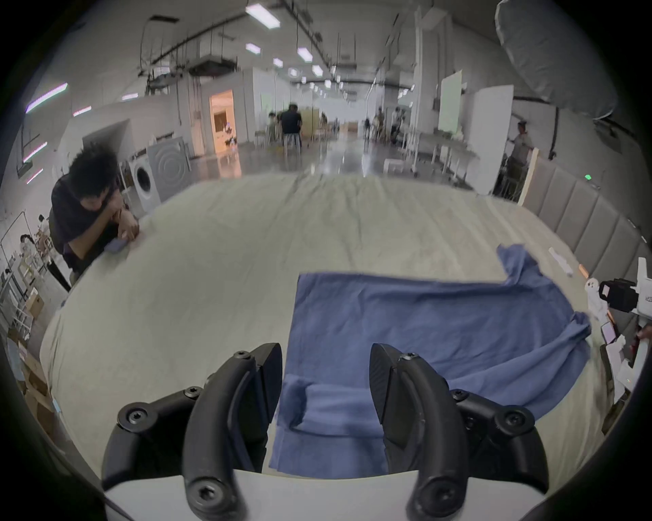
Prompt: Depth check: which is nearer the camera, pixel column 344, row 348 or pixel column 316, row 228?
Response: Pixel column 344, row 348

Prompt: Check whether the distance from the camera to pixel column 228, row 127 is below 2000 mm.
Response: No

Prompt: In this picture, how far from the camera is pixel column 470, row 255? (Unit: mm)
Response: 376 mm

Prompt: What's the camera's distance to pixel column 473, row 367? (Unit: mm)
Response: 189 mm

